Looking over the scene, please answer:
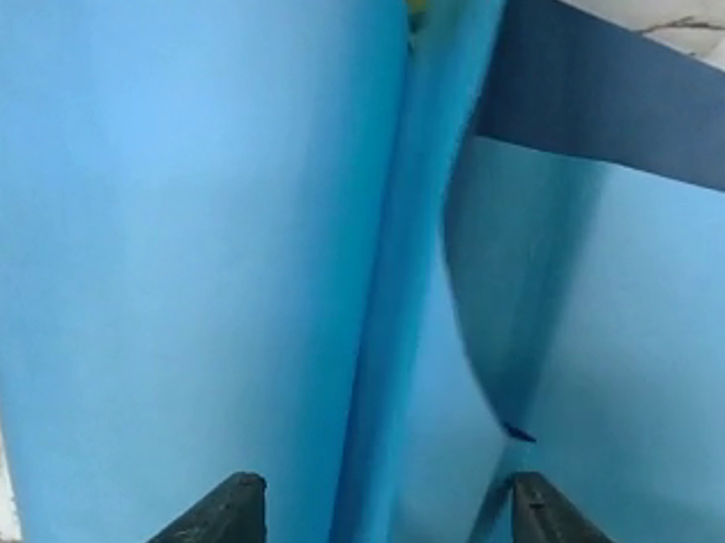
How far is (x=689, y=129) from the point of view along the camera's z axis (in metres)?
0.185

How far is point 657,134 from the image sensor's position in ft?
0.616

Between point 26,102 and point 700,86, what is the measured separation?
0.441ft

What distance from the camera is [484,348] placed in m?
0.200

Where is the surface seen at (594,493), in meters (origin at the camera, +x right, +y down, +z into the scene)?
(0.048, 0.046, 0.182)

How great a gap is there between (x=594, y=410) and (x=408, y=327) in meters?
0.043

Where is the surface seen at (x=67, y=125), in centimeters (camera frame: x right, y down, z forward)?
(-5.7, -2.8, 18.3)

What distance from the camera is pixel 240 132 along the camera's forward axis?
0.182 meters

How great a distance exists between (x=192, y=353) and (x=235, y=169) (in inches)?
1.49

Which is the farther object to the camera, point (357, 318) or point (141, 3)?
point (357, 318)

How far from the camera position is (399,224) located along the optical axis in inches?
7.94

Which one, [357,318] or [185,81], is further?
[357,318]

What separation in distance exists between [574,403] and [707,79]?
0.236 feet

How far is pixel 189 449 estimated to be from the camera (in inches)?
7.38

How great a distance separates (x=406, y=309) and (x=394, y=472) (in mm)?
35

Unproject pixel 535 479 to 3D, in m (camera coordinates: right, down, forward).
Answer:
(0.027, 0.032, 0.137)

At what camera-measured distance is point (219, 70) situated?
0.588ft

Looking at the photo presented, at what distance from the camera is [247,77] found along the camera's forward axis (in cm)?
18.0

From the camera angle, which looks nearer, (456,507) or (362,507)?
(456,507)

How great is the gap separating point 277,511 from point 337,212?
0.216 feet

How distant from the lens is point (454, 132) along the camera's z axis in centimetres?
18.7
